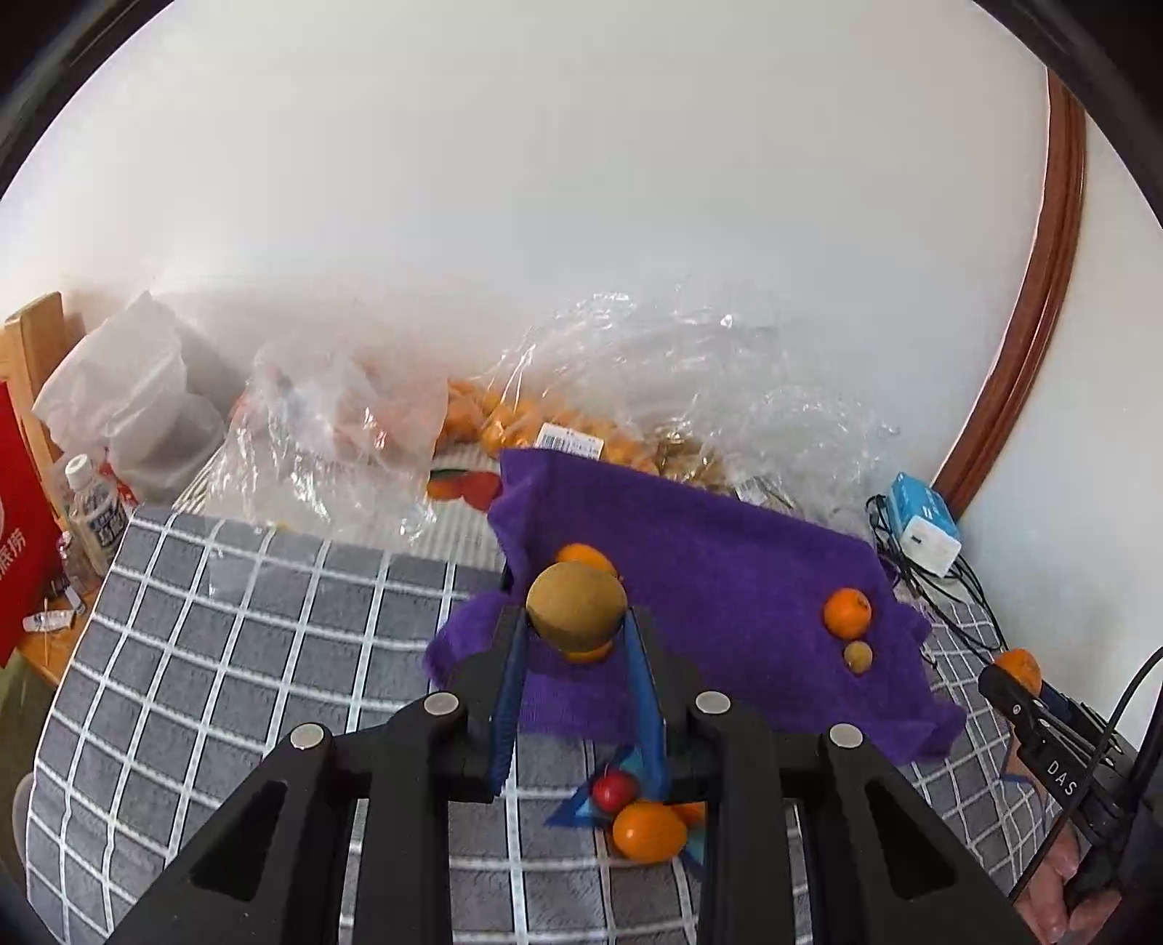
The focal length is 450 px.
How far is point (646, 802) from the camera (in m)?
0.176
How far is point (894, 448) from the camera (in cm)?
52.5
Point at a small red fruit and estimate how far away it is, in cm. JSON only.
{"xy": [616, 789], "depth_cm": 18.1}
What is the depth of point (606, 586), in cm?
12.2
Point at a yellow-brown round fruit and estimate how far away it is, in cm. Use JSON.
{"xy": [575, 605], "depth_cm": 11.7}
